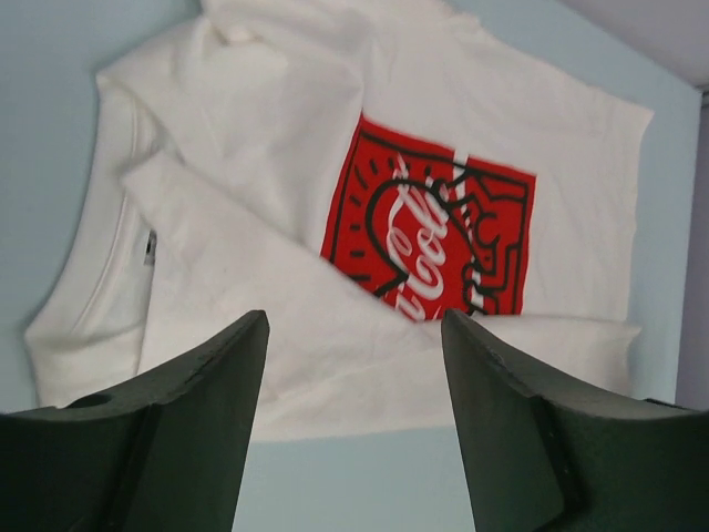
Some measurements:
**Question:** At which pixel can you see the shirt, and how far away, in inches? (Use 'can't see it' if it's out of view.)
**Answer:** (x=255, y=177), 12 inches

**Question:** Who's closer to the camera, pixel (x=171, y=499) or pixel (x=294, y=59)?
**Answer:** pixel (x=171, y=499)

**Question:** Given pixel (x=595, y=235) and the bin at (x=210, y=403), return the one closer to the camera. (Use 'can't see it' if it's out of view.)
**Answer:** can't see it

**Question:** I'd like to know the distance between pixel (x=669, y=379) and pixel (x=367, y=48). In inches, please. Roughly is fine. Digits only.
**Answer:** 27

